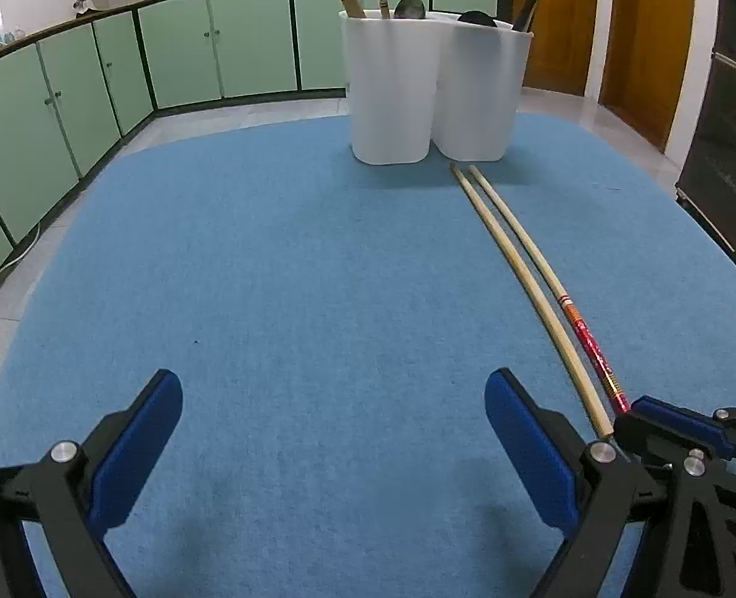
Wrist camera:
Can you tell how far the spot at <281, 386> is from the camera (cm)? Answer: 16.3 cm
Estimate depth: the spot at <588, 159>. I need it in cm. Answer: 33.4 cm
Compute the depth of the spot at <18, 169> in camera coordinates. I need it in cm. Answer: 88.9 cm
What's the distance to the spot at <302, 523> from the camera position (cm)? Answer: 12.2 cm
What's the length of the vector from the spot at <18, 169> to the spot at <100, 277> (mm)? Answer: 1375 mm
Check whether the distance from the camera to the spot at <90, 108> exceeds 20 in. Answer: Yes
